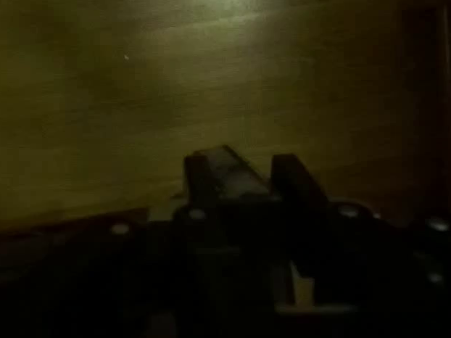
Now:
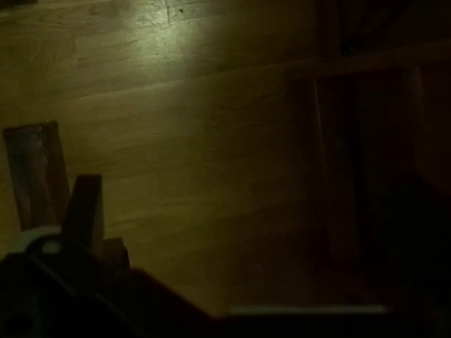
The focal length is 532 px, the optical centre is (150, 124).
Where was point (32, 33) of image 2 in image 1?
out of view
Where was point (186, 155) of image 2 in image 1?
[279, 96]
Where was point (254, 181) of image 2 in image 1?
[356, 127]
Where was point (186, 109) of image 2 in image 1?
[281, 43]
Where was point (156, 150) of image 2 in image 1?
[245, 90]
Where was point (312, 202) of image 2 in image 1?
[423, 152]
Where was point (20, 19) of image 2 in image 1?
out of view
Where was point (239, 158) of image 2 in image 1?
[340, 101]
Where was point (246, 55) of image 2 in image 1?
out of view
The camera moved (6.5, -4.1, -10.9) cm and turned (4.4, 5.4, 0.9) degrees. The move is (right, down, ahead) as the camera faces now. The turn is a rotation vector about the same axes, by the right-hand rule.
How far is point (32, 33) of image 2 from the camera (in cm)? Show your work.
In image 1: out of view, so can't triangulate
Estimated depth ≈ 101.8 cm
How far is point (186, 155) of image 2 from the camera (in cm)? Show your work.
In image 1: (279, 96)
Lens distortion: small
With the camera's turn undone = (279, 96) rotated by (-4.4, -5.4, -0.9) degrees = (227, 135)
Parallax in x = 227 - 186 = 41 px
Pixels from centre = 227 - 150 = 77 px
Depth = (focal length * move right - pixels from centre * move ahead) / parallax = (532 * 6.5 - 77 * (-10.9)) / 41 = (3458 - (-839.3)) / 41 = 4297.3 / 41 = 104.8 cm
